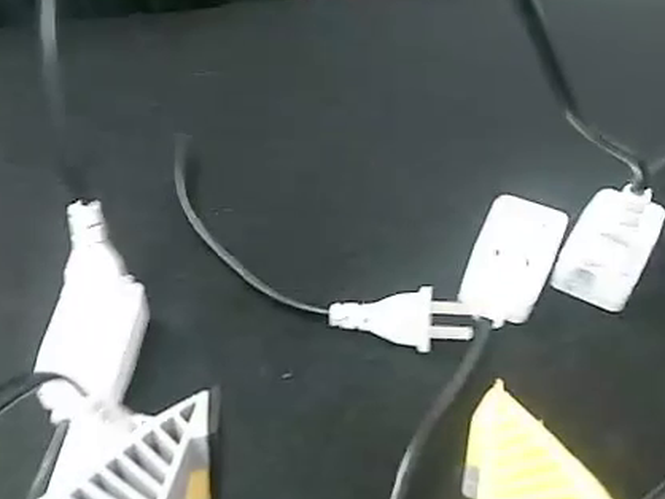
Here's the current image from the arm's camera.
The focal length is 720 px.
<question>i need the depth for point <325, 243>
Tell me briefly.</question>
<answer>30.3 centimetres.</answer>
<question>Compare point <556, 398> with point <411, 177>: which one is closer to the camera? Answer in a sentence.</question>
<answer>Point <556, 398> is nearer the lens.</answer>
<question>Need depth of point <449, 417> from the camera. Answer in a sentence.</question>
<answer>The depth is 25.7 centimetres.</answer>
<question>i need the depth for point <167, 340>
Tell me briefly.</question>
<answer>Somewhere near 27.4 centimetres.</answer>
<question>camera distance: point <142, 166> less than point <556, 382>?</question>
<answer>no</answer>
